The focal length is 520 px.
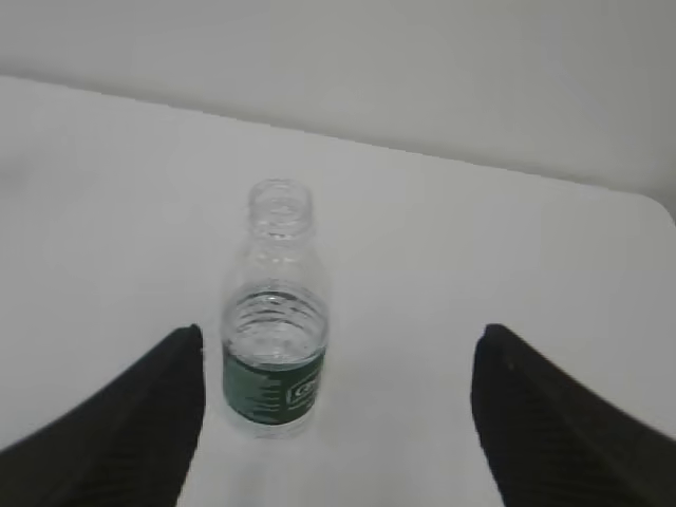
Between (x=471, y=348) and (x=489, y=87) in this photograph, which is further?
(x=489, y=87)

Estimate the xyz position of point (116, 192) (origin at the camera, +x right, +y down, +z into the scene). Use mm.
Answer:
(-209, -39, 486)

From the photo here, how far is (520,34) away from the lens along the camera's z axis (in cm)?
51.5

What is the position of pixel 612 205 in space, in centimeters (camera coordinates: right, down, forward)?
(29.9, -3.2, 57.5)

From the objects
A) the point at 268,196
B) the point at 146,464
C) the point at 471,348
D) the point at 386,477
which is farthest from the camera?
the point at 471,348

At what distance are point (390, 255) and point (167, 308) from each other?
0.20 m

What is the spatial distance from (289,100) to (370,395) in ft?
1.22

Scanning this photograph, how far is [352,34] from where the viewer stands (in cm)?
54.2

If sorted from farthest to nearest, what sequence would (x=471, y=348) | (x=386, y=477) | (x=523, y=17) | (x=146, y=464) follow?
(x=523, y=17) → (x=471, y=348) → (x=386, y=477) → (x=146, y=464)

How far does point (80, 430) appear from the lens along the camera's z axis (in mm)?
75

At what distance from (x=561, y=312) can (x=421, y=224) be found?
14.8 centimetres

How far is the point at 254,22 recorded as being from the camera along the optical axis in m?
0.55

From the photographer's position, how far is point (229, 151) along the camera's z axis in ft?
1.83

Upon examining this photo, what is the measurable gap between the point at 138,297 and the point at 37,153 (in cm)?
22.2

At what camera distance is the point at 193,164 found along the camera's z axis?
21.04 inches

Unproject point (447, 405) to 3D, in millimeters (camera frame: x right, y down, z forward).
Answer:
(75, 119, 363)

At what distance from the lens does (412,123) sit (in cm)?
60.1

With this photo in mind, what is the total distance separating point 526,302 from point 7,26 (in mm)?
632

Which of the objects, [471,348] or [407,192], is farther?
[407,192]

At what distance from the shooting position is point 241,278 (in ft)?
0.87

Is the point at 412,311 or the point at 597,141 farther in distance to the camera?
the point at 597,141

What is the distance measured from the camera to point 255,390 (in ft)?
0.96

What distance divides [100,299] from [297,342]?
7.70 inches
